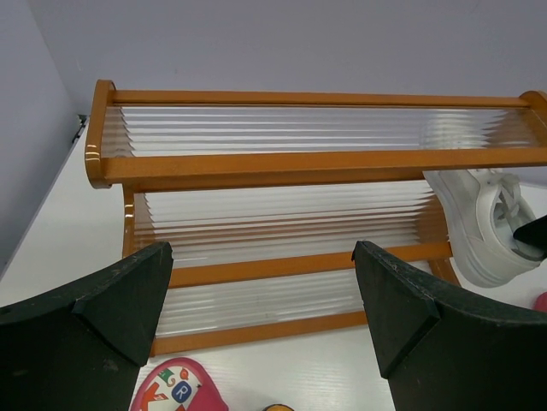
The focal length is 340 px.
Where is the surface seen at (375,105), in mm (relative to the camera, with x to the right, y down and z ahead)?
(104, -109, 349)

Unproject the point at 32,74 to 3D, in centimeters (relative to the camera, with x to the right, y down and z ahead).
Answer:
(-39.4, -22.0, 53.4)

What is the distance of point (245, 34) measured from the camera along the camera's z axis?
0.525 m

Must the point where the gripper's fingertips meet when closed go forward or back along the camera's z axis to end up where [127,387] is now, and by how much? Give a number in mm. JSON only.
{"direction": "back", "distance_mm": 43}

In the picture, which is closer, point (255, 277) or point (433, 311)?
point (433, 311)

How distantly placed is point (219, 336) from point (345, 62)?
0.470m

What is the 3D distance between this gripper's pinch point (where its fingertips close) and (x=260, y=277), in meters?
0.241

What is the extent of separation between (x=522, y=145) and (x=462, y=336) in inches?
15.95

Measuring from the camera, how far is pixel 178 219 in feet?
1.820

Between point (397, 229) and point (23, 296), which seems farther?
point (397, 229)

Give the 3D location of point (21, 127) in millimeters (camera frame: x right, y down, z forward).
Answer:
(-404, -132, 526)

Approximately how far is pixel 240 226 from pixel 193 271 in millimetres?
202

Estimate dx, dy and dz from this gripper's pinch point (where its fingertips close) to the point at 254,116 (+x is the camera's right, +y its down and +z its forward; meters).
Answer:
(-0.015, -0.107, 0.175)

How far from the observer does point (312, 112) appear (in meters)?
0.334

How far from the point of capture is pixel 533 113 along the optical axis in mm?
390

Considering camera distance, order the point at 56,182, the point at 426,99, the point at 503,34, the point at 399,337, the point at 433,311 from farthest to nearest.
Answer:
the point at 56,182 > the point at 503,34 > the point at 426,99 > the point at 399,337 > the point at 433,311

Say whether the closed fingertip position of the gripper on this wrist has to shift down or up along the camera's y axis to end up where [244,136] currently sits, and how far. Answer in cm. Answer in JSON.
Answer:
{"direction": "up", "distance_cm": 8.8}

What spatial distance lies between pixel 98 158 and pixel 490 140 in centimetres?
40.2

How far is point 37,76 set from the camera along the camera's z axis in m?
0.546

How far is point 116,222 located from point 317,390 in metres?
0.403

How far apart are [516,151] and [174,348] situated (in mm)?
468

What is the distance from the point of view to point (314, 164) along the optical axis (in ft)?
0.959

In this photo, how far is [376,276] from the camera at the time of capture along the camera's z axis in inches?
4.73

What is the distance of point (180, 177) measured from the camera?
0.271 metres

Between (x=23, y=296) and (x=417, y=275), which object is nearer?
(x=417, y=275)

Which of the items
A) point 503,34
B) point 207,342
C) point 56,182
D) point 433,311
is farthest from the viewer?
point 56,182

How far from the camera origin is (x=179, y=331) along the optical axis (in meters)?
0.469
